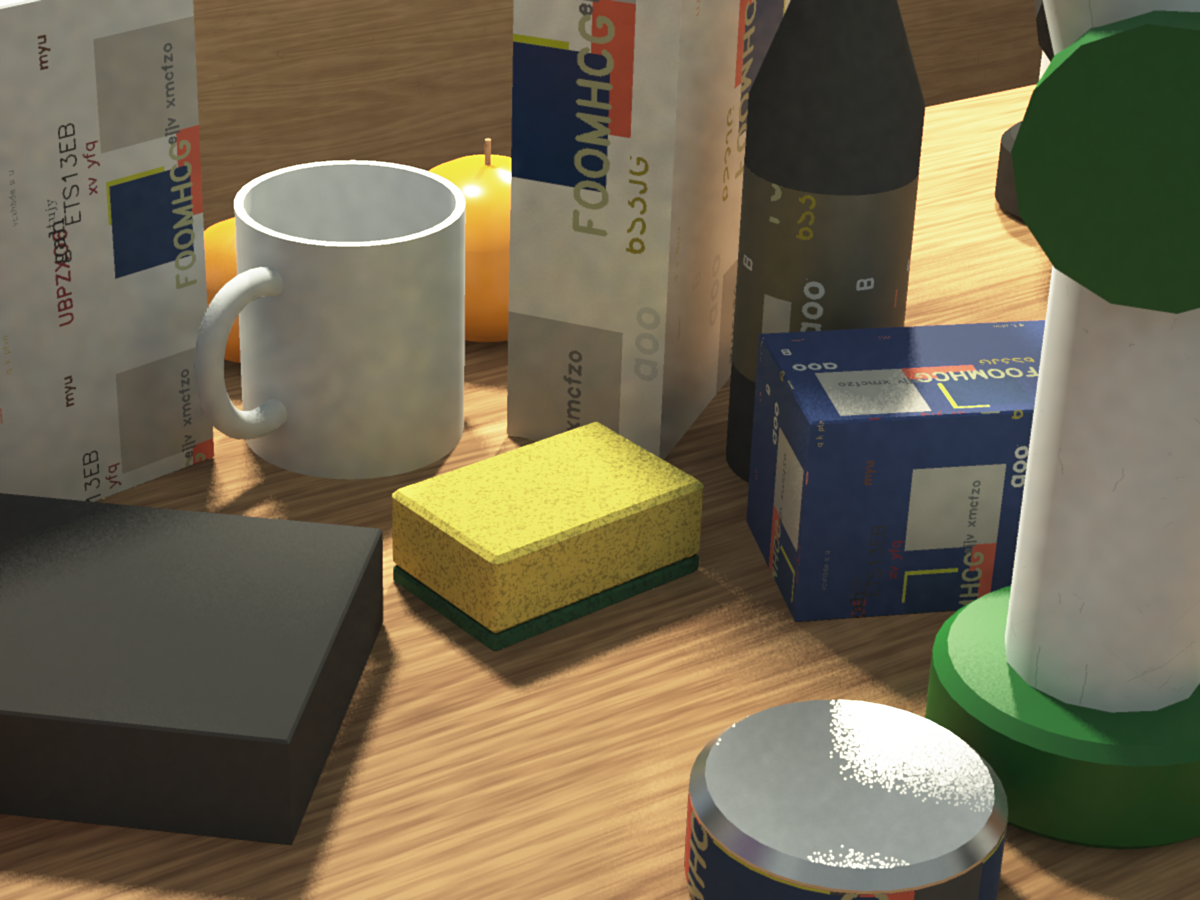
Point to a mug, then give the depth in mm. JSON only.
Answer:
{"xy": [343, 320], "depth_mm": 829}

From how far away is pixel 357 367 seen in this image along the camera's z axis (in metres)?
0.837

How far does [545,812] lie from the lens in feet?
2.246

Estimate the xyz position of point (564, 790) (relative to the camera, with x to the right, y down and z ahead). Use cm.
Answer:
(-1.0, 9.8, 69.4)

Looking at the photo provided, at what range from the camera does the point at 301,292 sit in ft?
2.711

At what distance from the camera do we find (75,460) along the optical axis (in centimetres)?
82.3

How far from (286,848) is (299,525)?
12.4cm

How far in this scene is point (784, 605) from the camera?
790mm

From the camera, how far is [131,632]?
696mm

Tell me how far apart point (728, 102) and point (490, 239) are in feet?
0.366

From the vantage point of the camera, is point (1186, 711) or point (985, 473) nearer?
point (1186, 711)

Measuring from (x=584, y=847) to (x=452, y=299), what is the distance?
248 millimetres

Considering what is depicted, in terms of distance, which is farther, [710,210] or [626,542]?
[710,210]

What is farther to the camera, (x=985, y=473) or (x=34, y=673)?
(x=985, y=473)

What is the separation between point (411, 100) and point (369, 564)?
2.277 feet

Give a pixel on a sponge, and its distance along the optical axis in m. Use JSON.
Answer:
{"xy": [545, 534], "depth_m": 0.757}

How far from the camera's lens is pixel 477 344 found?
0.961 meters

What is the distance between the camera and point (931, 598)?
30.91 inches

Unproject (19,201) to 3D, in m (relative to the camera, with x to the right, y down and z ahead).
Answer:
(-0.185, -0.079, 0.769)
